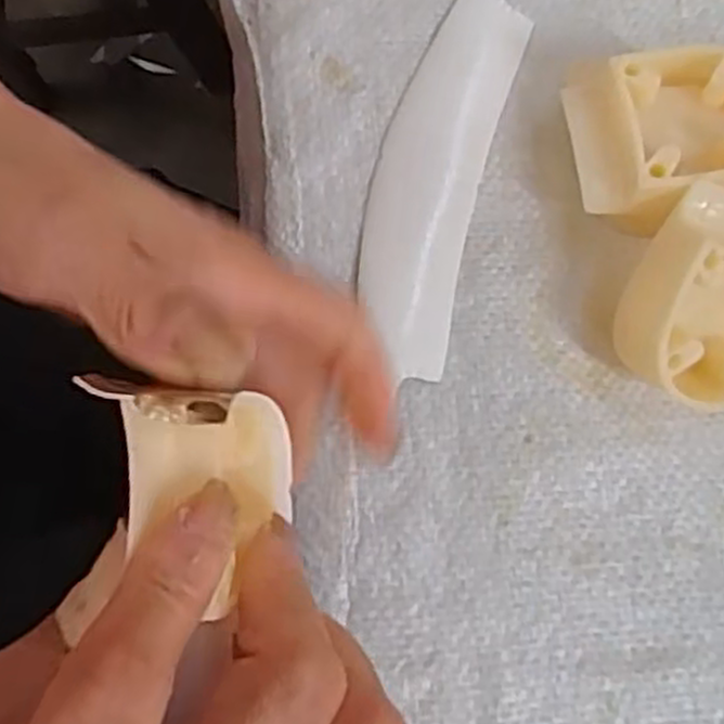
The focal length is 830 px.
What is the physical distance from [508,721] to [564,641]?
0.027 meters

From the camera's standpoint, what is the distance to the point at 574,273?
0.881 feet

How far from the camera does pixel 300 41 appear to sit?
27.3 cm

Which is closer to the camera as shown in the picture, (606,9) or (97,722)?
(97,722)

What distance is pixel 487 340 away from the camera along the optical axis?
26.6cm

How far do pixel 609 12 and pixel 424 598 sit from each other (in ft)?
0.670

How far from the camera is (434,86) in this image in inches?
10.67

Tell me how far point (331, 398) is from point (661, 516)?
10.8 cm

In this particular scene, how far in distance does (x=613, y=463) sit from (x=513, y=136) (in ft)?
0.363

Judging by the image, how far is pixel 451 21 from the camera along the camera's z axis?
0.273 meters

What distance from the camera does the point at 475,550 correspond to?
26.1 cm

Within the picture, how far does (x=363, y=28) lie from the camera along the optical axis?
0.274 m

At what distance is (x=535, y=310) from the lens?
0.267m

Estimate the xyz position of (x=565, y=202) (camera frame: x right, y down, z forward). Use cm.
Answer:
(6.9, -5.4, 27.0)

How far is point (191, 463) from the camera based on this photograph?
0.611 feet

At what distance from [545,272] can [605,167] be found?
0.041 meters

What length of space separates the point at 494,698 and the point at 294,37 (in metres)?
0.215

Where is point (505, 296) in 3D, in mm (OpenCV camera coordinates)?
(47, -22, 267)

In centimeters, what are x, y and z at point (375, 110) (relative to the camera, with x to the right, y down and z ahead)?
(0.5, -8.6, 27.1)
